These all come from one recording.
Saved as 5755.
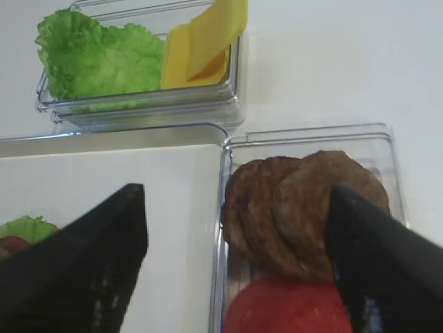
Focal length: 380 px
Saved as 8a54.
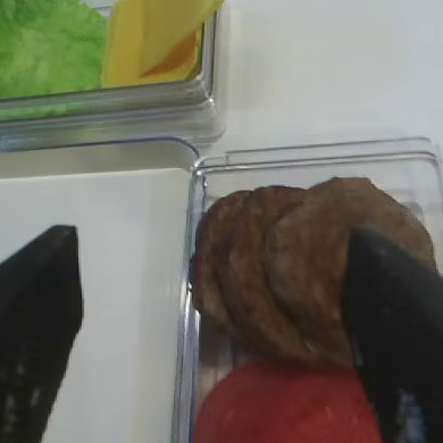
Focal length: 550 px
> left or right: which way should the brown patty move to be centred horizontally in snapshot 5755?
Left.
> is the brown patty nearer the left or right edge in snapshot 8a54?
Right.
